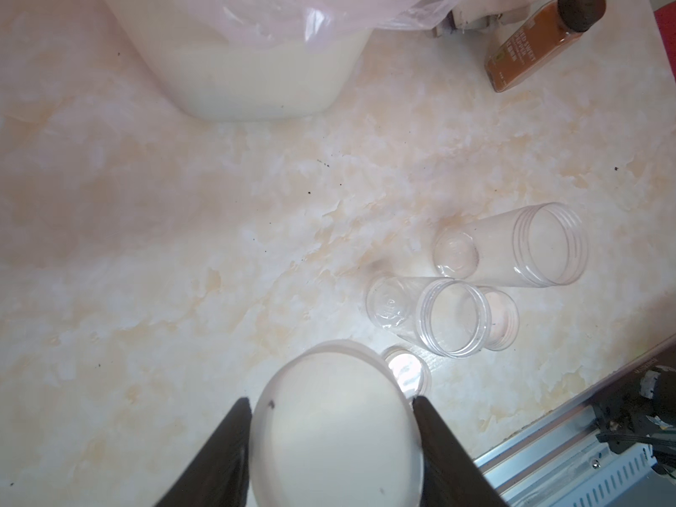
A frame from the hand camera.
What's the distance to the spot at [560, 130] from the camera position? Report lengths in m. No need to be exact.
~0.39 meters.
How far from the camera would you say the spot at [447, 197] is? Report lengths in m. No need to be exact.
~0.34 meters.
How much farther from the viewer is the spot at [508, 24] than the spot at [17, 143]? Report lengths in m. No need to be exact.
~0.11 meters.
